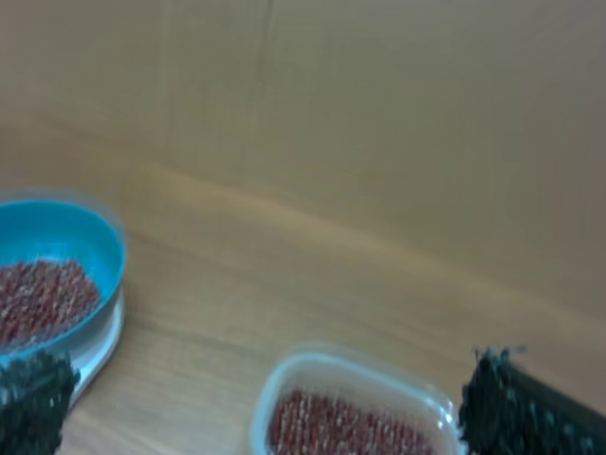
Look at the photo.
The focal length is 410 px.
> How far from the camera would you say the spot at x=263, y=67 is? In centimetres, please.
51.4 centimetres.
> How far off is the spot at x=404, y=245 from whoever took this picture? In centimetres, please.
59.7 centimetres.
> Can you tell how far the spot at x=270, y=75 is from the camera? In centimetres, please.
51.7 centimetres.
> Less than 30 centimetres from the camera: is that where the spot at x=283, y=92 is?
No.
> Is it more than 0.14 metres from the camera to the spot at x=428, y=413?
Yes.
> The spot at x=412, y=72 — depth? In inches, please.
18.5 inches.
